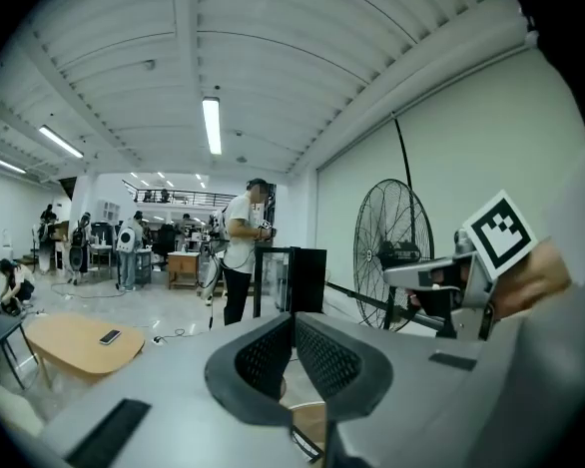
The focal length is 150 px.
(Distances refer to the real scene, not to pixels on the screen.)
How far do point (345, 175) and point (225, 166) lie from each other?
9.528 ft

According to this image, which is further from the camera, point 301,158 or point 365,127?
point 301,158

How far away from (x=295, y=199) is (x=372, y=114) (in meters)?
2.332

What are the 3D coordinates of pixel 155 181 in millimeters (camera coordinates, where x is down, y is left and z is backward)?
(-1775, 4563, -3819)

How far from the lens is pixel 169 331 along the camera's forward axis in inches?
50.98

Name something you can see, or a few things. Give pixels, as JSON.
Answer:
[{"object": "table", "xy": [308, 419]}]

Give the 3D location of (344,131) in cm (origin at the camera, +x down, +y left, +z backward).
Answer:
(-142.0, -72.3, -178.4)

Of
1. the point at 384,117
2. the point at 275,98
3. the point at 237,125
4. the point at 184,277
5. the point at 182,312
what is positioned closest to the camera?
the point at 384,117

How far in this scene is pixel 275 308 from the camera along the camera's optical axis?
1293 millimetres

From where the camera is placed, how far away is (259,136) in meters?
2.402

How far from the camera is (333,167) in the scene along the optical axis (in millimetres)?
2460

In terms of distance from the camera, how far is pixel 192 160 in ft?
9.919

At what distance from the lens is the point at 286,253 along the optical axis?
4.496ft

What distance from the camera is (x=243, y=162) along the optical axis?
2.597m

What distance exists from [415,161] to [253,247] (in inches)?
69.87

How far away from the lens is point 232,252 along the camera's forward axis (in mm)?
1229

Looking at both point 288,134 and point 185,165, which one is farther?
point 185,165

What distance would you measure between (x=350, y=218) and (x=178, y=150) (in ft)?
12.131
